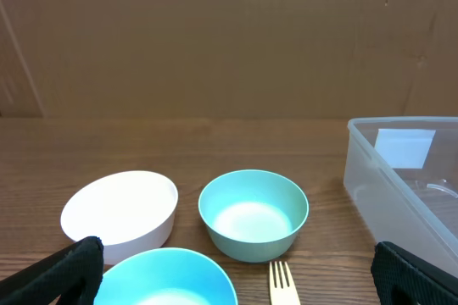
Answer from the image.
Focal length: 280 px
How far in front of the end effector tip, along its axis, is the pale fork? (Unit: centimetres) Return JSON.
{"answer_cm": 11.5}
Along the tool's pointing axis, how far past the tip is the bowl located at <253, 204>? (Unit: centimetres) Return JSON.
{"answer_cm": 21.9}
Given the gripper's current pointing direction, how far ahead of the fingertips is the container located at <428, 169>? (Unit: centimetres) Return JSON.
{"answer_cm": 28.1}
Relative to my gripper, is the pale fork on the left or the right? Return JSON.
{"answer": "right"}
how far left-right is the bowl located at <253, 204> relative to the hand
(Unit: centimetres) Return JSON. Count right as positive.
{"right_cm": 1.7}
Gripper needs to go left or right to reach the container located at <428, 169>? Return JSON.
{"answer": "right"}
